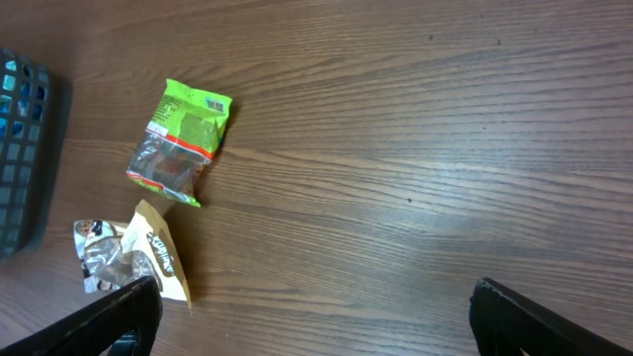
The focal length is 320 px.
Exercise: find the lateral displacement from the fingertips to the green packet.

Left: 19.3 cm.

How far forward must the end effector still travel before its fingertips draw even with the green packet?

Roughly 34.8 cm.

